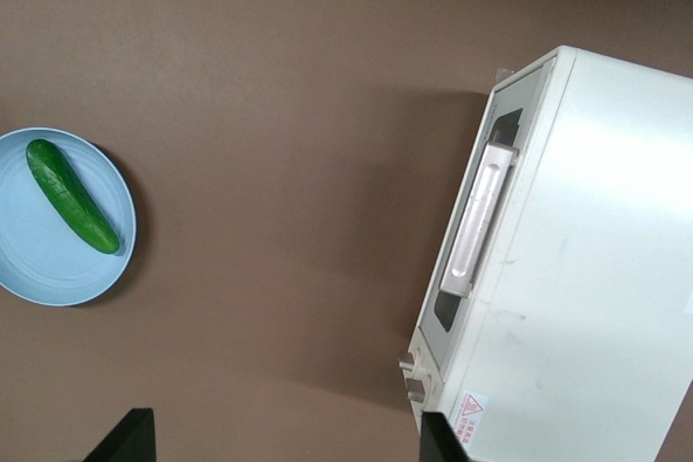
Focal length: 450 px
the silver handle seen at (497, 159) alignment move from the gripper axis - right: 6 in, up: 4 in
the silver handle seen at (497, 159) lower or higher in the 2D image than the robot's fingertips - higher
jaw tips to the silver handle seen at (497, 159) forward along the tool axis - 9 in
